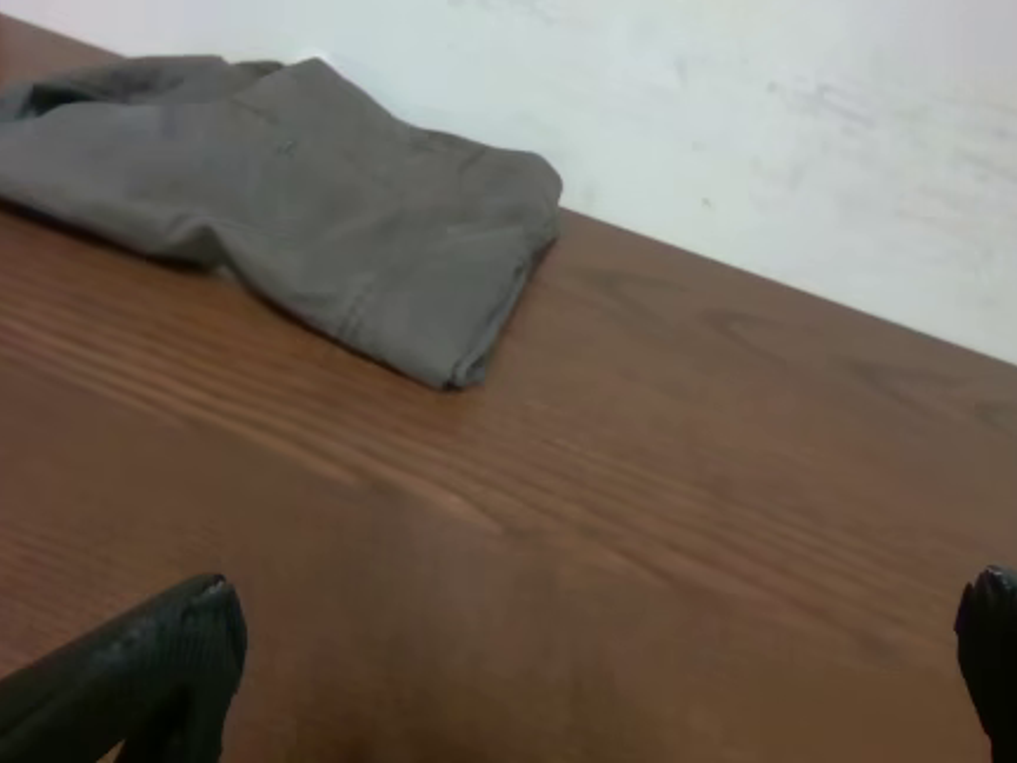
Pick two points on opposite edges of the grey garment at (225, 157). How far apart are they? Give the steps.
True span ≈ 30.8 cm
Opposite edges: (46, 79), (521, 287)
Span in pixels = sqrt((521 - 46)^2 + (287 - 79)^2) = 519 px
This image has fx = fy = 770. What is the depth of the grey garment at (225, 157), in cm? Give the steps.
Distance = focal length * true span / span in pixels = 770 * 30.8 / 519 = 45.7 cm
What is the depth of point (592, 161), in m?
0.591
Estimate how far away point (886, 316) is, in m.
0.623
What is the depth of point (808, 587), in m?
0.347
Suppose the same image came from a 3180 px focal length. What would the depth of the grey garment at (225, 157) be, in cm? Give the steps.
Distance = focal length * true span / span in pixels = 3180 * 30.8 / 519 = 188.7 cm
